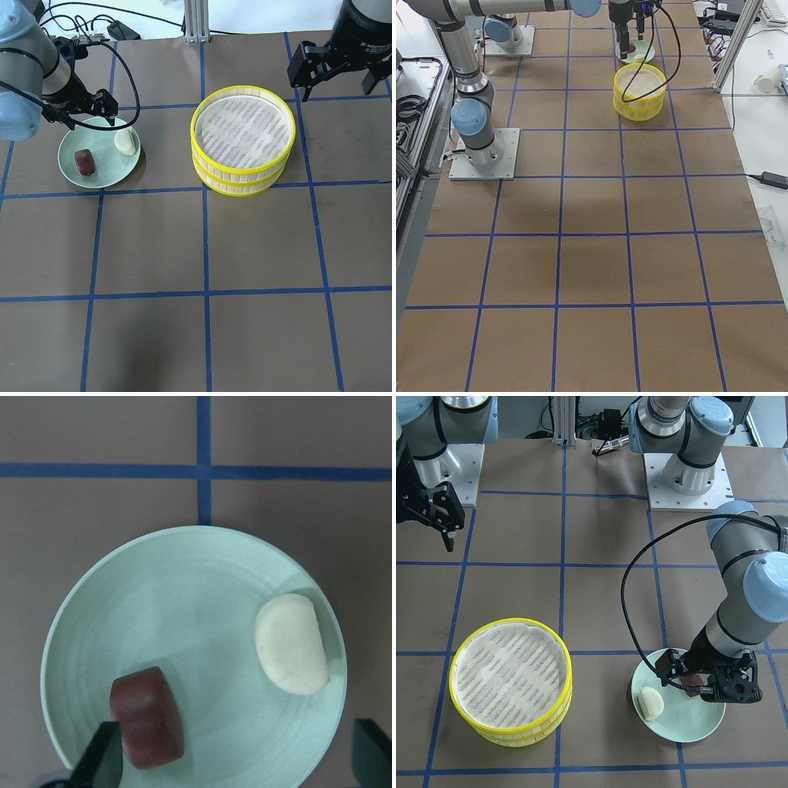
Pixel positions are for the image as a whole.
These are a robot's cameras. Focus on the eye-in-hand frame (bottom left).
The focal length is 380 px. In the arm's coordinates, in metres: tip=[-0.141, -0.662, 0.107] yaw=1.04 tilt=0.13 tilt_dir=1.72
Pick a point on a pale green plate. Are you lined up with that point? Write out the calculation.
Pale green plate: pixel (187, 617)
Going straight down, the gripper lands at: (206, 670)
Gap right in the picture ≈ -0.014 m
Gap up in the picture ≈ 0.038 m
Picture right, in the arm's axes = (cos(yaw), sin(yaw)) = (cos(1.04), sin(1.04)) = (0.506, 0.862)
Picture up, in the arm's axes = (-sin(yaw), cos(yaw)) = (-0.862, 0.506)
Move = gap right × picture right + gap up × picture up = -0.014 × (0.506, 0.862) + 0.038 × (-0.862, 0.506) = (-0.040, 0.007) m
New position = tip + move = (-0.141, -0.662) + (-0.040, 0.007) = (-0.181, -0.655) m
Length of the move = √((-0.040)² + 0.007²) = 0.041 m
Lined up (within 0.02 m)? 0.041 ≥ 0.02, so no
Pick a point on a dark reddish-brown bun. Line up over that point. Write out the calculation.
Dark reddish-brown bun: pixel (147, 717)
Going straight down, the gripper lands at: (206, 670)
Gap right in the picture ≈ -0.041 m
Gap up in the picture ≈ -0.019 m
Picture right, in the arm's axes = (cos(yaw), sin(yaw)) = (cos(1.04), sin(1.04)) = (0.506, 0.862)
Picture up, in the arm's axes = (-sin(yaw), cos(yaw)) = (-0.862, 0.506)
Move = gap right × picture right + gap up × picture up = -0.041 × (0.506, 0.862) + (-0.019) × (-0.862, 0.506) = (-0.004, -0.045) m
New position = tip + move = (-0.141, -0.662) + (-0.004, -0.045) = (-0.145, -0.707) m
Length of the move = √((-0.004)² + (-0.045)²) = 0.045 m
Lined up already (within 0.02 m)? 0.045 ≥ 0.02, so no
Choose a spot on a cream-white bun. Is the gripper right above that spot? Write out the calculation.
Cream-white bun: pixel (292, 643)
Going straight down, the gripper lands at: (206, 670)
Gap right in the picture ≈ 0.049 m
Gap up in the picture ≈ 0.024 m
Picture right, in the arm's axes = (cos(yaw), sin(yaw)) = (cos(1.04), sin(1.04)) = (0.506, 0.862)
Picture up, in the arm's axes = (-sin(yaw), cos(yaw)) = (-0.862, 0.506)
Move = gap right × picture right + gap up × picture up = 0.049 × (0.506, 0.862) + 0.024 × (-0.862, 0.506) = (0.004, 0.054) m
New position = tip + move = (-0.141, -0.662) + (0.004, 0.054) = (-0.137, -0.608) m
Length of the move = √(0.004² + 0.054²) = 0.054 m
Lined up (within 0.02 m)? 0.054 ≥ 0.02, so no
